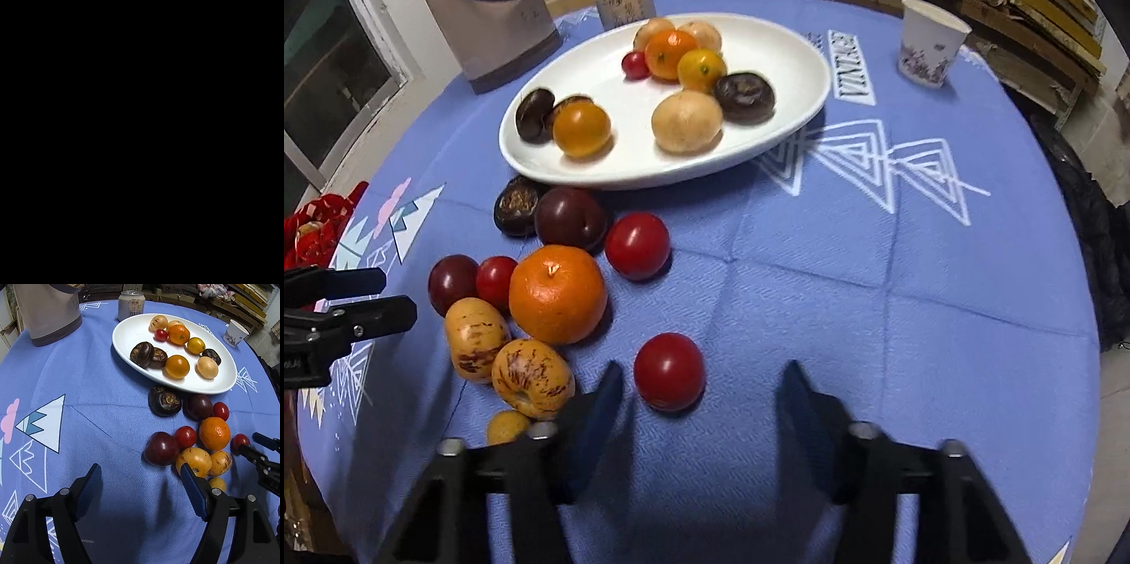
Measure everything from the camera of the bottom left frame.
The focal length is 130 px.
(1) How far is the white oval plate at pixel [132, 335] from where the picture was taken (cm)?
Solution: Close to 23.3cm.
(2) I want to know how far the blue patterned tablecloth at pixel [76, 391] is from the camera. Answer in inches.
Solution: The blue patterned tablecloth at pixel [76, 391] sits about 7.4in away.
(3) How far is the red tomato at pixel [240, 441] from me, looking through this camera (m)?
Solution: About 0.166m from the camera.
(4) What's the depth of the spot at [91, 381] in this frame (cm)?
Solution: About 19.6cm from the camera.
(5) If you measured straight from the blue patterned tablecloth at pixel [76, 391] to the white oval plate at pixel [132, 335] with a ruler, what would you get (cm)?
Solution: ~16.4cm
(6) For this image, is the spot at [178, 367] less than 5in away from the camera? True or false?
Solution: False.
